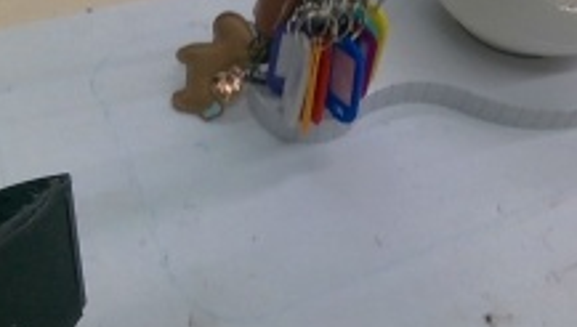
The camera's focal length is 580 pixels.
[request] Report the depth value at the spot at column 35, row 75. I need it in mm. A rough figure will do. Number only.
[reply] 299
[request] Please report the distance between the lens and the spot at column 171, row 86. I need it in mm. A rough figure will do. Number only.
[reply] 304
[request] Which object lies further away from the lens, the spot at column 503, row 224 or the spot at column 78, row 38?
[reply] spot at column 78, row 38
